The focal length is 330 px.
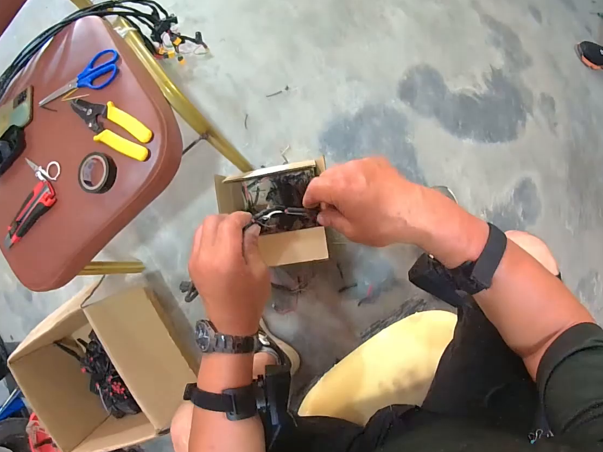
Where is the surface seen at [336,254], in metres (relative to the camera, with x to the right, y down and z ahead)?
(0.086, 0.071, 0.822)

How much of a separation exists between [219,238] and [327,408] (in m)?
0.389

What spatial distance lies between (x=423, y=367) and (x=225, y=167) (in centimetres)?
64.0

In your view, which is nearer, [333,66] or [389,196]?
[389,196]

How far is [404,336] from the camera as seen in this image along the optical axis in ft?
1.741

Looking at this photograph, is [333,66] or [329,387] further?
[333,66]

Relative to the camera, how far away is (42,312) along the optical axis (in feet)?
2.881

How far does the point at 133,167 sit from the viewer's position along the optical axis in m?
0.380

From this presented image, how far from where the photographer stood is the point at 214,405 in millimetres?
304

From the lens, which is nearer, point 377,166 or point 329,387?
point 377,166

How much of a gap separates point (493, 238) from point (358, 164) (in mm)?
151

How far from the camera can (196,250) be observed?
33.1cm

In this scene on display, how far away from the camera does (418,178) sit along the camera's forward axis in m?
0.802

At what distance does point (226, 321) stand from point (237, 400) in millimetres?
87

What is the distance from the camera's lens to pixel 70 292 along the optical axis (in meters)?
0.861

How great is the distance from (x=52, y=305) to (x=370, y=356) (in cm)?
102.1

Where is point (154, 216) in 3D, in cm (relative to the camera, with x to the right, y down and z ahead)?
(-39.1, -2.6, 83.0)

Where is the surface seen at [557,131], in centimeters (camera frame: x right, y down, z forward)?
(78.2, -29.2, 76.3)

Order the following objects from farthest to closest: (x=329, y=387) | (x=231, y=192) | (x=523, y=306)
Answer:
1. (x=231, y=192)
2. (x=329, y=387)
3. (x=523, y=306)

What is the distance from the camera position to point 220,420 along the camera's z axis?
11.84 inches

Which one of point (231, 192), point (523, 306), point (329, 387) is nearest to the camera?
point (523, 306)

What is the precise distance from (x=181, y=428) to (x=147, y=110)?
0.418m

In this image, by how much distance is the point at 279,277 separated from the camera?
81.2 centimetres
